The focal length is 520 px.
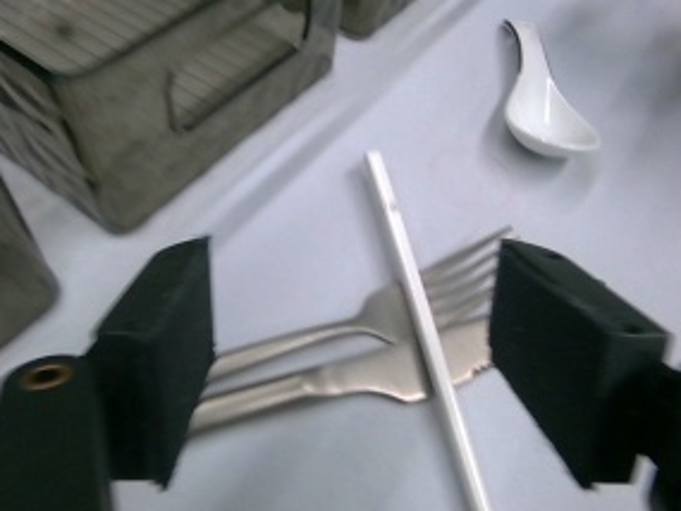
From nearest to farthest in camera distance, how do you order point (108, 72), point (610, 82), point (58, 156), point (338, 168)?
point (108, 72), point (58, 156), point (338, 168), point (610, 82)

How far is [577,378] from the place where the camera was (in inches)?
3.08

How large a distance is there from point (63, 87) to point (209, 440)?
0.114m

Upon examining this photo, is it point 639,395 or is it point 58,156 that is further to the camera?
point 58,156

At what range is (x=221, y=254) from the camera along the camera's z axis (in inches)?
7.89

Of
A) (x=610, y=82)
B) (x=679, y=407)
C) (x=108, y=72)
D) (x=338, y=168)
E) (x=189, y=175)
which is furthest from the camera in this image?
(x=610, y=82)

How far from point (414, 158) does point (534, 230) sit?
0.061 m

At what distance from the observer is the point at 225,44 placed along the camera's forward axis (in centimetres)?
27.4

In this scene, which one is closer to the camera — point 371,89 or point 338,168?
point 338,168

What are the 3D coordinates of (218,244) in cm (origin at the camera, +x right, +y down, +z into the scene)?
(-4.9, -0.4, 20.3)

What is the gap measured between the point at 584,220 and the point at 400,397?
4.78 inches

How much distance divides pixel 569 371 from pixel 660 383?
11 mm

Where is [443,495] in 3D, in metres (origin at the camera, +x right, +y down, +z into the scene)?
(0.031, 0.073, 0.162)

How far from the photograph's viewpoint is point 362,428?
17.0 centimetres

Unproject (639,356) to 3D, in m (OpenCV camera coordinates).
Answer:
(0.040, 0.013, 0.072)

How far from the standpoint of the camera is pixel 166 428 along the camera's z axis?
71 mm

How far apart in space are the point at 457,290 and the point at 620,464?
0.128 m

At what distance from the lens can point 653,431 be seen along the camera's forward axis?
0.244 feet

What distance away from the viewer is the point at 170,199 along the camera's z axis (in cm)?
21.2

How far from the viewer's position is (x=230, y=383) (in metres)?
0.171

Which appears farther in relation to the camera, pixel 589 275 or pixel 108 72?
pixel 108 72

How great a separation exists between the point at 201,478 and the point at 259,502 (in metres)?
0.019

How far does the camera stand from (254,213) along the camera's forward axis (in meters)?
0.213
